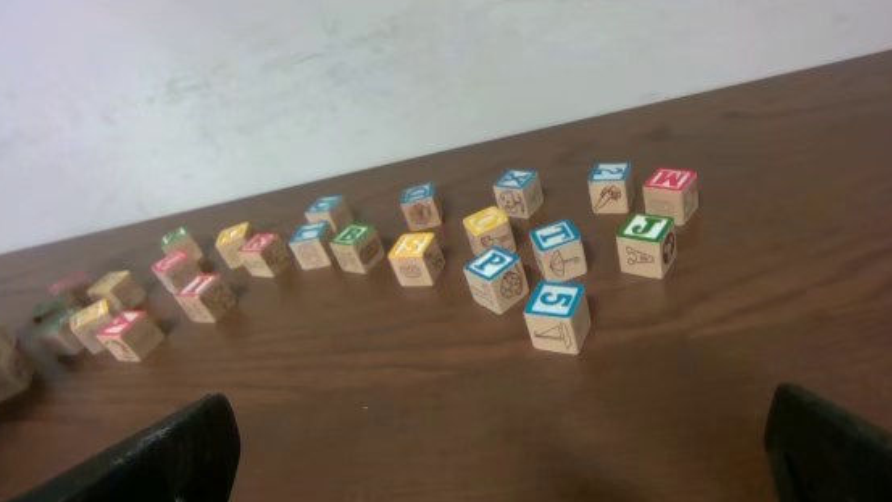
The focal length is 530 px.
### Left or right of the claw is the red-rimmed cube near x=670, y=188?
Right.

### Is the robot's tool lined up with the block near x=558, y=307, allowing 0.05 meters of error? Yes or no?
No.

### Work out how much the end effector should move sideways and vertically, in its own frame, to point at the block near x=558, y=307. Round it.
Right 0.04 meters, down 0.09 meters.

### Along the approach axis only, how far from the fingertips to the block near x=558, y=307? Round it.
~0.19 meters.

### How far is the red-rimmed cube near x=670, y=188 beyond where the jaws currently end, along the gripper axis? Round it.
~0.29 meters.

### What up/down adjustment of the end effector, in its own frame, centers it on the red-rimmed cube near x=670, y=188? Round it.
Down 0.05 meters.

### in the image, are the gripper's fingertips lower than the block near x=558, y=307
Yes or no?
Yes.

